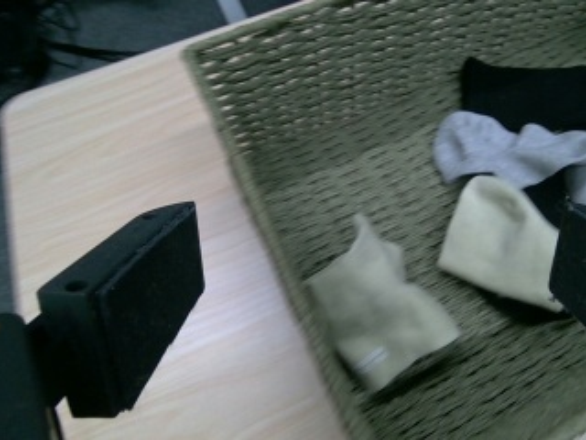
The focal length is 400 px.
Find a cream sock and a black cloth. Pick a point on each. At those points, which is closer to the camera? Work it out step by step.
Cream sock: at (379, 310), depth ≈ 23.8 cm
Black cloth: at (550, 90), depth ≈ 35.0 cm
Depths: 23.8 < 35.0
Answer: cream sock
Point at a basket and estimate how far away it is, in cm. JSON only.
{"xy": [330, 110], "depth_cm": 33.1}
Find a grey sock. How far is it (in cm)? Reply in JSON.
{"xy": [513, 153], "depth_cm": 29.7}
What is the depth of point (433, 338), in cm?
22.9
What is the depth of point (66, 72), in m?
1.295
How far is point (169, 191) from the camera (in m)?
0.330
